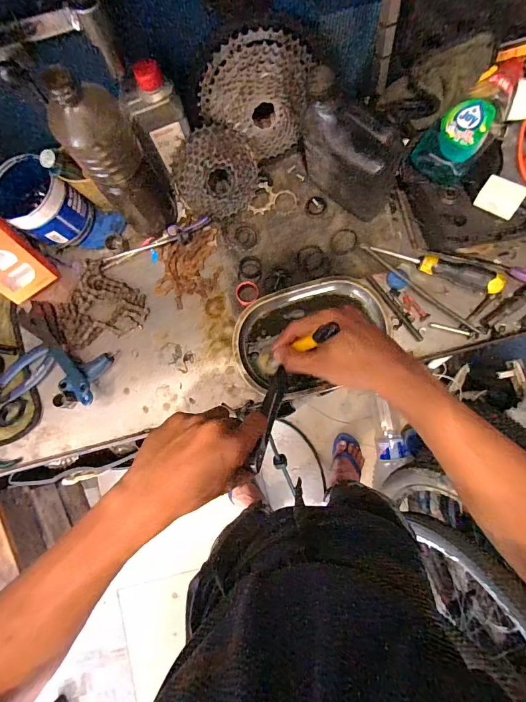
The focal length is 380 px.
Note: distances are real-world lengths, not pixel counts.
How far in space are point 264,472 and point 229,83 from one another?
1.20 metres

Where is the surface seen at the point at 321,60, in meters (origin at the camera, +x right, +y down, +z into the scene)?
(0.074, -0.371, 0.480)

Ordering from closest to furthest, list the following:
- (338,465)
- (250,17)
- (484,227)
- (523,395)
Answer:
1. (250,17)
2. (484,227)
3. (523,395)
4. (338,465)

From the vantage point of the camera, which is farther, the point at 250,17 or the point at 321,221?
the point at 321,221

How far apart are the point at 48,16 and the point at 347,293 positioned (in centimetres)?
44.5

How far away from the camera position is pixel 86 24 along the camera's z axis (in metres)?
0.38

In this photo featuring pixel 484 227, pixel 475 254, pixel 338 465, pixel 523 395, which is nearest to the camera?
pixel 484 227

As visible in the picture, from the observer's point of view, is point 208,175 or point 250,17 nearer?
point 250,17

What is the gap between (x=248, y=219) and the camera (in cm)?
58.9

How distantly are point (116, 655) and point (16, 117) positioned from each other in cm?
159.2

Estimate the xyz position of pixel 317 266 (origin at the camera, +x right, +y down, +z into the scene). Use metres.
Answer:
(0.081, -0.126, 0.565)

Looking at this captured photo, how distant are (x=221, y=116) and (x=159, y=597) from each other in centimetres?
147.9

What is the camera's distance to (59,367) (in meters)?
0.56

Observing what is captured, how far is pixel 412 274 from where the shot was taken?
1.832 ft

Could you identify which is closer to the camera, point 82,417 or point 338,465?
point 82,417

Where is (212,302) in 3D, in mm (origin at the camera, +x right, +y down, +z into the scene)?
(-78, -74, 578)

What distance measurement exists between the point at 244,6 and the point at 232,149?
149 millimetres

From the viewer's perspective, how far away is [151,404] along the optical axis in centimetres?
55.6

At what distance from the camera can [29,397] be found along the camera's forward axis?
0.57 meters

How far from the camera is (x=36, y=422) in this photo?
568mm

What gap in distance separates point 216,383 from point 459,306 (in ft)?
1.23

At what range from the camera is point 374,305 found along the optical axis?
53.3 cm

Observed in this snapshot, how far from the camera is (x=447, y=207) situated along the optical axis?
50.7cm
